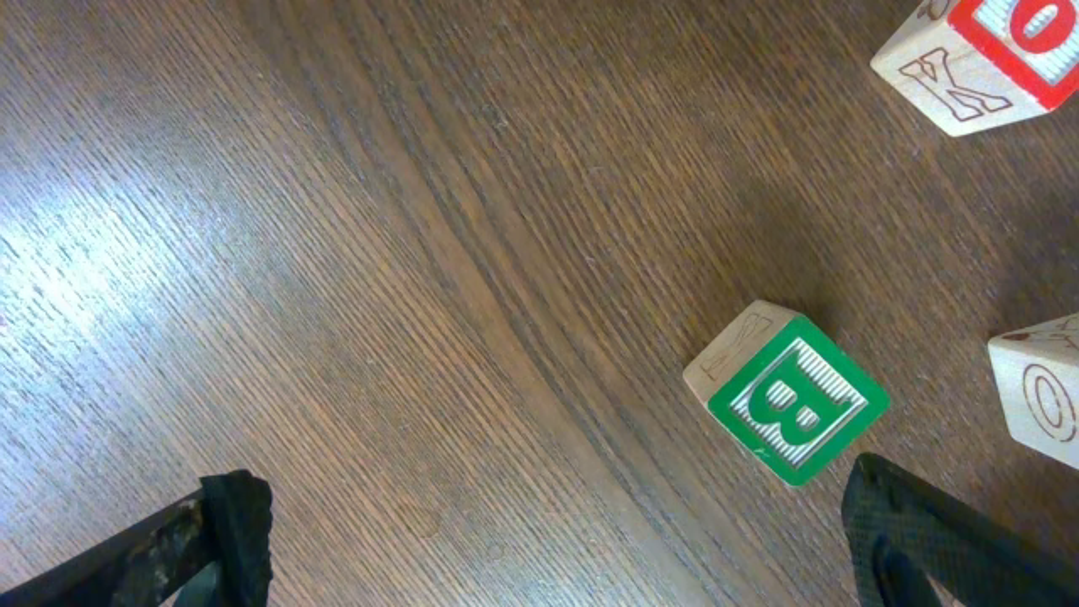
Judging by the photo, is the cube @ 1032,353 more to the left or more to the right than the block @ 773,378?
right

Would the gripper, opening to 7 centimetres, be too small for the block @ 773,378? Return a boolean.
false

